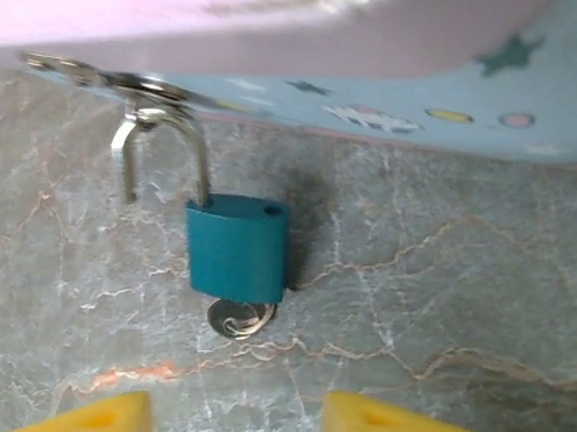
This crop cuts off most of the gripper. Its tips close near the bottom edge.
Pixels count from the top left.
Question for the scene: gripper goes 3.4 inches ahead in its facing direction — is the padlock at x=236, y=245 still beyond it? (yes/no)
No.
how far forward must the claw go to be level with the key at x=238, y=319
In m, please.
0.05
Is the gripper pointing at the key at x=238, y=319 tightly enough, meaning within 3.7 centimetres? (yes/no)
Yes.
